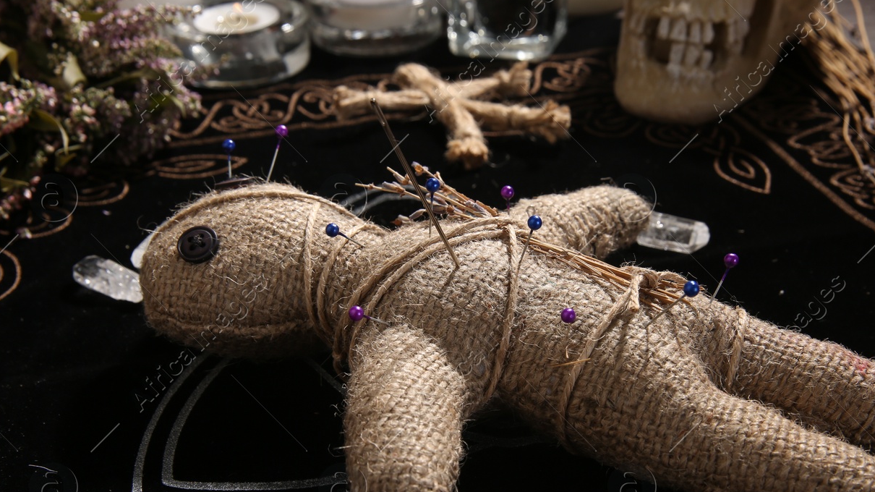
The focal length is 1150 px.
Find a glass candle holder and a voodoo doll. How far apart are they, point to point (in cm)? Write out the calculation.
Glass candle holder: at (246, 39), depth ≈ 52.3 cm
Voodoo doll: at (557, 369), depth ≈ 33.3 cm
Difference across the image ≈ 19.5 cm
Depth difference = 52.3 - 33.3 = 19.0 cm
Straight-line distance = √(difference across the image² + depth difference²) = √(19.5² + 19.0²) = 27.2 cm
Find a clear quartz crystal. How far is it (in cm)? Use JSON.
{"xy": [674, 234], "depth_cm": 43.3}
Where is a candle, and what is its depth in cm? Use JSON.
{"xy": [236, 18], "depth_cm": 52.9}
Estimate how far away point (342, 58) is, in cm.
56.1
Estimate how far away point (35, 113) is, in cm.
44.4
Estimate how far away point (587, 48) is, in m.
0.57
